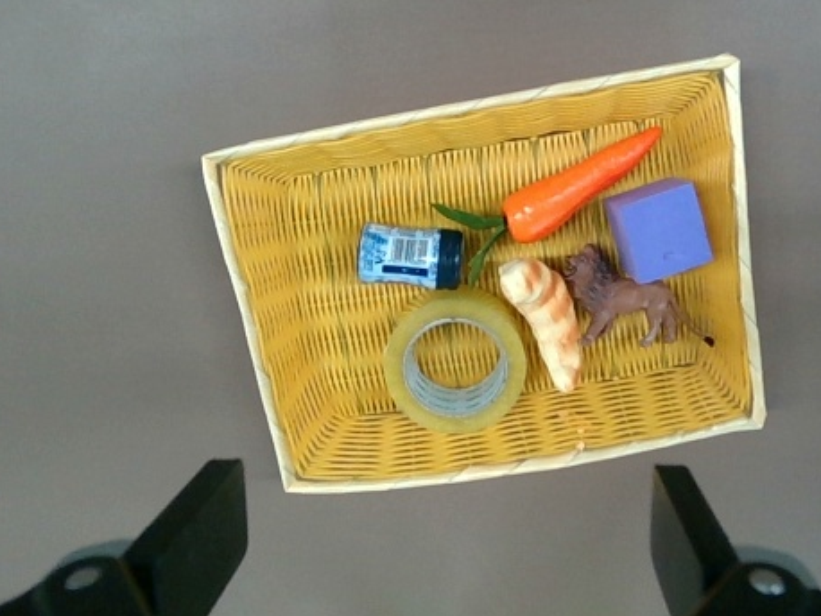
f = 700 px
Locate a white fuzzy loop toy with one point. I don't see a white fuzzy loop toy.
Is the bread-shaped toy at pixel (x=545, y=323) less than 90 cm from the gripper's fingertips? (yes/no) Yes
